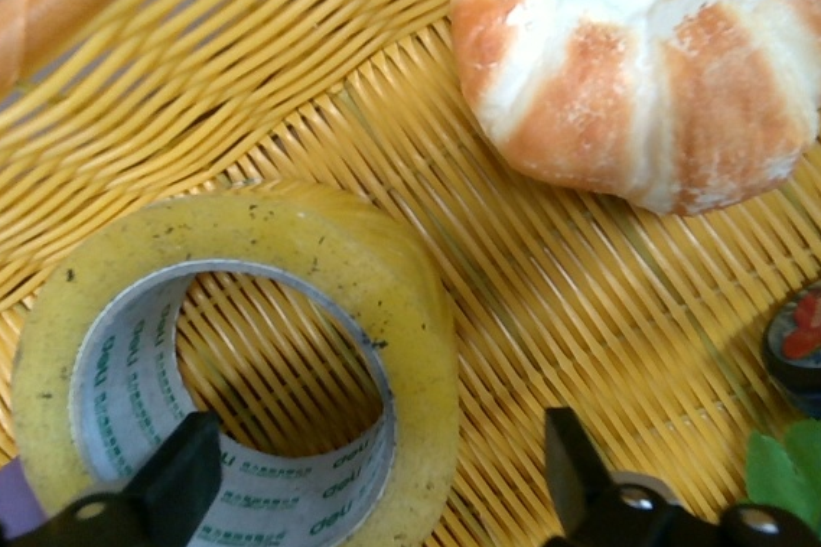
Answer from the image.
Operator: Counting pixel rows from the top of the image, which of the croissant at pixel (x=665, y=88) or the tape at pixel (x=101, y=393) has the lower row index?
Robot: the croissant
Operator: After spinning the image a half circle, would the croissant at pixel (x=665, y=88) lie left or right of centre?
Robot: left
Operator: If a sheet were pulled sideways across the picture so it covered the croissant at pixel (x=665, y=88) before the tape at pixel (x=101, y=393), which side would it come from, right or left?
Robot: right
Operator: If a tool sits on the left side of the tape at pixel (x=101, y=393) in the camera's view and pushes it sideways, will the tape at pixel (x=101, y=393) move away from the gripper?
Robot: no
